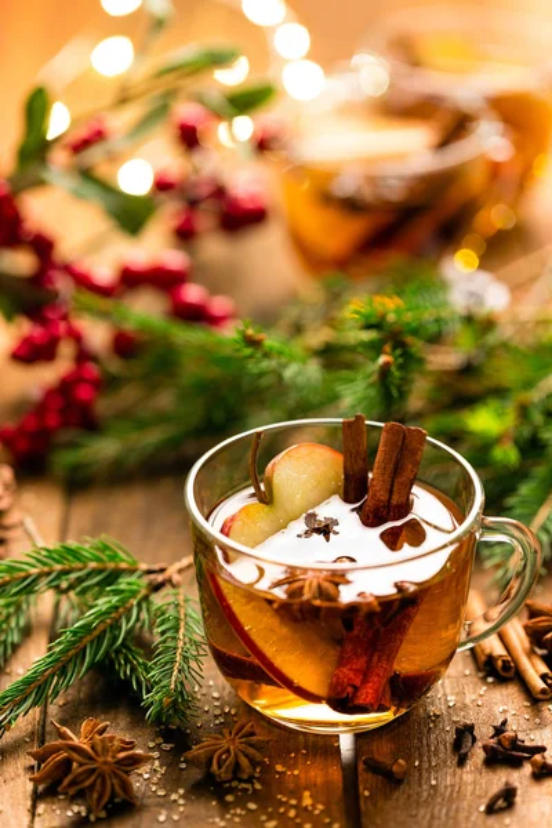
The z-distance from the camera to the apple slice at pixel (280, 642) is 52 centimeters.
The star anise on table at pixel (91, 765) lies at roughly 54 centimeters from the camera.
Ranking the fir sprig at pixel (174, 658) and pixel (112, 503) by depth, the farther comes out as pixel (112, 503).
